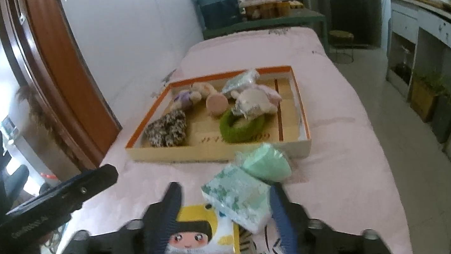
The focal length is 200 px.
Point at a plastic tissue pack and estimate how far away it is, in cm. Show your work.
Location: (234, 192)
Edge pixels: (227, 215), (253, 176)
Apparent size = sqrt((253 - 227)^2 + (215 - 176)^2) = 47 px
Physical size ≈ 5.1 cm
Distance from the camera = focal length * physical size / apparent size = 200 * 5.1 / 47 = 21.7 cm
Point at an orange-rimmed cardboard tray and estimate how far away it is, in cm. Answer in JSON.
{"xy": [285, 129], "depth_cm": 29.8}
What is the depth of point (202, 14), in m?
1.13
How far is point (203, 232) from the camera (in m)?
0.19
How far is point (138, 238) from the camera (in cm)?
6.7
